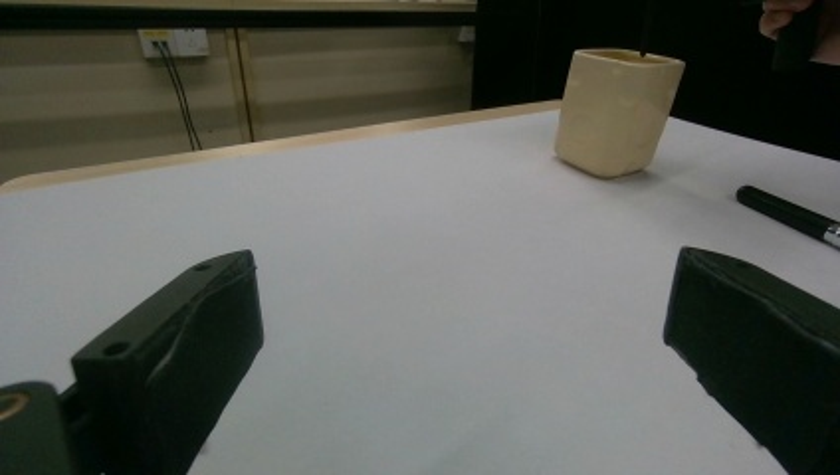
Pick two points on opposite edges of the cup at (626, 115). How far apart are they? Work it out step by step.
Real size ~ 9.9 cm
Opposite edges: (562, 99), (664, 125)
Size in pixels = sqrt((664 - 562)**2 + (125 - 99)**2) = 105 px
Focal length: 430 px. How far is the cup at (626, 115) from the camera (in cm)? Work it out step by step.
Depth = focal length * real size / size in pixels = 430 * 9.9 / 105 = 40.5 cm
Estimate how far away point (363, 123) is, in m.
1.686
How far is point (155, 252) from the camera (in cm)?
27.9
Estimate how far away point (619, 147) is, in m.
0.402
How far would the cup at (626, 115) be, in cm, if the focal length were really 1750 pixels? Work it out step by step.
Depth = focal length * real size / size in pixels = 1750 * 9.9 / 105 = 165.0 cm
